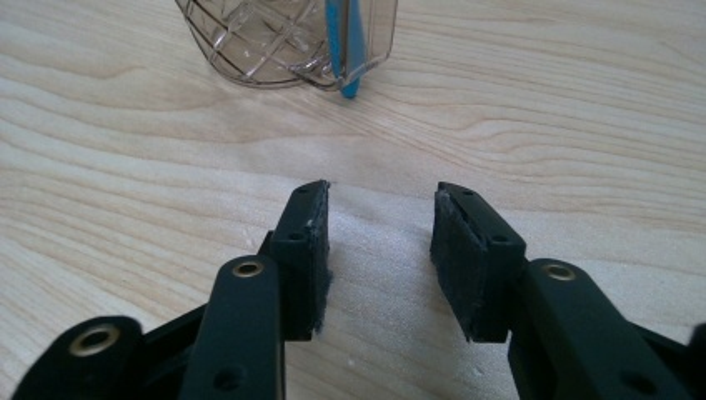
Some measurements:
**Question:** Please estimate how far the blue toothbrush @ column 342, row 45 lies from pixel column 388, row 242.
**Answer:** 6.2cm.

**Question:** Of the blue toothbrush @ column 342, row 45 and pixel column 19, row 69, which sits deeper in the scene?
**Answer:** Pixel column 19, row 69.

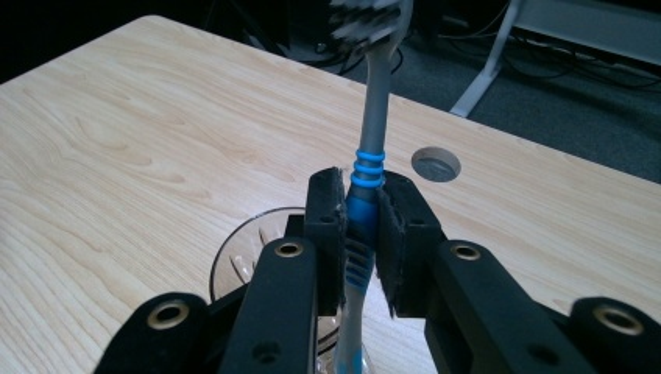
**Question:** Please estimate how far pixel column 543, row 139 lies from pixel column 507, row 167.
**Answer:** 119.2cm.

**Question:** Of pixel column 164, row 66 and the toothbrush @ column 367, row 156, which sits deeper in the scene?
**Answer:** Pixel column 164, row 66.

